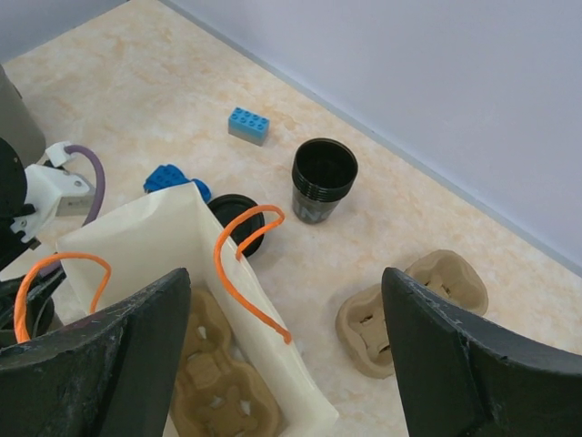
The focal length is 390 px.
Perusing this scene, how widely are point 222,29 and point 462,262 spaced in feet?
2.19

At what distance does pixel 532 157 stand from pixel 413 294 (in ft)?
2.00

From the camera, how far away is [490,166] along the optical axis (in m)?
0.66

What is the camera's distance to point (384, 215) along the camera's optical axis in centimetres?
66.6

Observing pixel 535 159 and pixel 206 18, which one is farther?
pixel 206 18

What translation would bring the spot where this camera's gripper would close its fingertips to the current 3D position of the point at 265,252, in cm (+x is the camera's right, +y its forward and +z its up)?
(-3.6, 45.3, -3.1)

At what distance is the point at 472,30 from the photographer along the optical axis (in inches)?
21.19

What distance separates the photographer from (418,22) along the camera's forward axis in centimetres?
57.6

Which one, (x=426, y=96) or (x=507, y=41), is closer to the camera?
(x=507, y=41)

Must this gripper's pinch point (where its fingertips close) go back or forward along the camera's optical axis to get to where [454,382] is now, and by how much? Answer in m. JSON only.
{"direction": "back", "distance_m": 0.066}

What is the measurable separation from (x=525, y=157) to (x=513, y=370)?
25.88 inches

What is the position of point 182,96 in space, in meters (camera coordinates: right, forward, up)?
(-0.201, 0.732, 0.226)

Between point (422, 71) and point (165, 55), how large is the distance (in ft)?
1.61

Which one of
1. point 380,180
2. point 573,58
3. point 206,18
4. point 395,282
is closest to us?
point 395,282

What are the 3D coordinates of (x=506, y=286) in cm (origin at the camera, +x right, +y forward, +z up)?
(35.1, 63.2, -11.1)

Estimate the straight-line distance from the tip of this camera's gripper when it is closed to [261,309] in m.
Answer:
0.16

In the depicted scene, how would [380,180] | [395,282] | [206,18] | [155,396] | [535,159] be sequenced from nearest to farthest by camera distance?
1. [155,396]
2. [395,282]
3. [535,159]
4. [380,180]
5. [206,18]

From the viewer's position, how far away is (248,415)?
465 mm

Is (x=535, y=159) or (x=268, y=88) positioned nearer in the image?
(x=535, y=159)

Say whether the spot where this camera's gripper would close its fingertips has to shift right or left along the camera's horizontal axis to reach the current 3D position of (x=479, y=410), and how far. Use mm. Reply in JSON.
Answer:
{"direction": "right", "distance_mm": 37}

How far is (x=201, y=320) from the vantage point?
1.591ft

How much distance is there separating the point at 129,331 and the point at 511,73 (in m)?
0.61

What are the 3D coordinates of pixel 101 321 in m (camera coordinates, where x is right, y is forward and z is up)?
(-0.045, 0.093, -0.024)

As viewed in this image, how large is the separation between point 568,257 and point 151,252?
0.69 metres

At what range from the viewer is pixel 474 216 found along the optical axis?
69.2 centimetres

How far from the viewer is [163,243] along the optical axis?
0.35m

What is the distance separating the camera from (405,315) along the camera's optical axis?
118 millimetres
